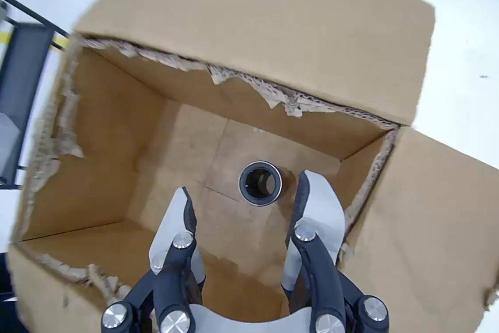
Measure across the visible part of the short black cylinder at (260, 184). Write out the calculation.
True size ≈ 5.0 cm
Opposite edges: (260, 161), (260, 205)
Apparent size = 205 - 161 = 44 px
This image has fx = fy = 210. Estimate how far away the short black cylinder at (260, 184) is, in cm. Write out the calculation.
Depth = focal length · true size / apparent size = 210 · 5.0 / 44 = 23.9 cm
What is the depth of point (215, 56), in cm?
15.8
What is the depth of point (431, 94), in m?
0.270
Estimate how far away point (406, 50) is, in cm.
13.7
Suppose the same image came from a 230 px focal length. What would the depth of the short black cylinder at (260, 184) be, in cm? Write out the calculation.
Depth = focal length · true size / apparent size = 230 · 5.0 / 44 = 26.1 cm
